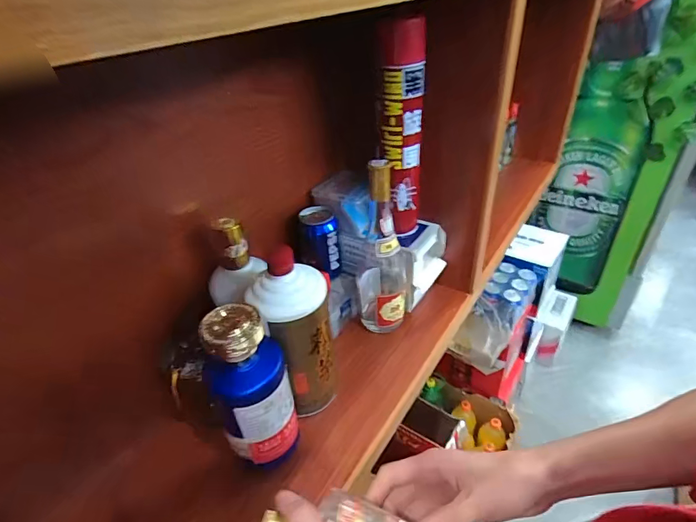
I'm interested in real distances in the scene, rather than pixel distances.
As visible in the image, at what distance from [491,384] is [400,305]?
101.7cm

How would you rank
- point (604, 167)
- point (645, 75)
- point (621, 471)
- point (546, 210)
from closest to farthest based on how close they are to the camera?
point (621, 471) → point (645, 75) → point (604, 167) → point (546, 210)

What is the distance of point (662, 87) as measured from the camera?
1.36m

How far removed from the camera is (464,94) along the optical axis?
57.7cm

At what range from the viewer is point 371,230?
2.131 feet

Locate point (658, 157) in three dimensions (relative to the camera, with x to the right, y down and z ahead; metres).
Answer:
(1.147, -0.381, 1.492)

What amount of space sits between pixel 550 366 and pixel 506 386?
48.4cm

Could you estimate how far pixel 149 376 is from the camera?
52.1cm

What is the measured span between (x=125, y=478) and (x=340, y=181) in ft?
1.70

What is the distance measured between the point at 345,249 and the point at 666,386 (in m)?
1.84

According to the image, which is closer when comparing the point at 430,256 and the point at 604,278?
the point at 430,256

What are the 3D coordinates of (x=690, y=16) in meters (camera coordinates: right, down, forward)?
(1.054, -0.751, 1.242)

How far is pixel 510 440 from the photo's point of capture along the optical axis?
4.240 feet

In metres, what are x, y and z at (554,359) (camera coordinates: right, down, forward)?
(0.922, 0.437, 1.801)

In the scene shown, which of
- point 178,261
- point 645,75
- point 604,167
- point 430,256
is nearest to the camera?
point 178,261

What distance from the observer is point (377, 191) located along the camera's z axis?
51.1 centimetres

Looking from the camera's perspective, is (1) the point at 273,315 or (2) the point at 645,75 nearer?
(1) the point at 273,315

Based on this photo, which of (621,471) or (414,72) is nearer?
(621,471)

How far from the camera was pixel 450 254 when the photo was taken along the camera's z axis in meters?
0.74

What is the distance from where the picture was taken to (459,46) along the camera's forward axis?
0.51m

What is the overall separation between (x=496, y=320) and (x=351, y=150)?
32.12 inches

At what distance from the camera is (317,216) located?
62.9cm

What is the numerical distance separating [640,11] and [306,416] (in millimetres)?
1502
